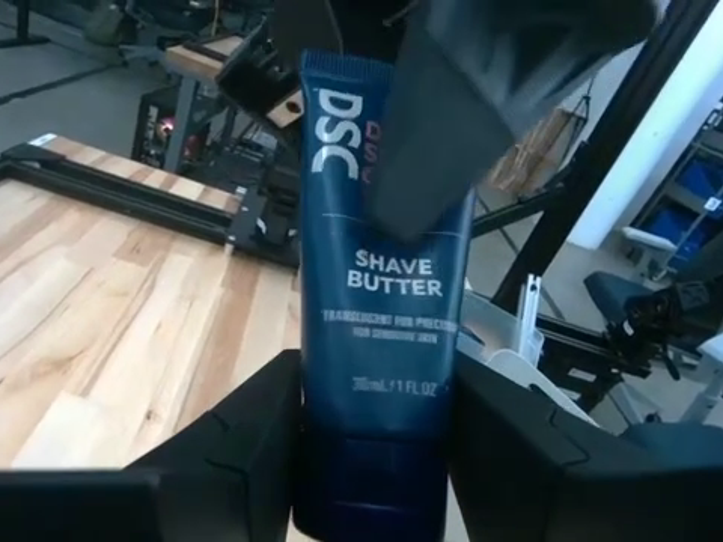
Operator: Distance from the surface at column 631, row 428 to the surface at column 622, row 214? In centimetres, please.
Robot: Roughly 353.8cm in a straight line.
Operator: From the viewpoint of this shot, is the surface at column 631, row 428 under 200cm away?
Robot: yes
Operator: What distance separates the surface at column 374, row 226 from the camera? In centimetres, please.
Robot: 8.9cm from the camera.
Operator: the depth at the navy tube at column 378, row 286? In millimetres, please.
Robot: 88mm.
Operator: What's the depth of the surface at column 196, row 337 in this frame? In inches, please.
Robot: Roughly 19.6in from the viewpoint.
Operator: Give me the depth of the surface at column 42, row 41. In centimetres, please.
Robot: It's 411.0cm away.
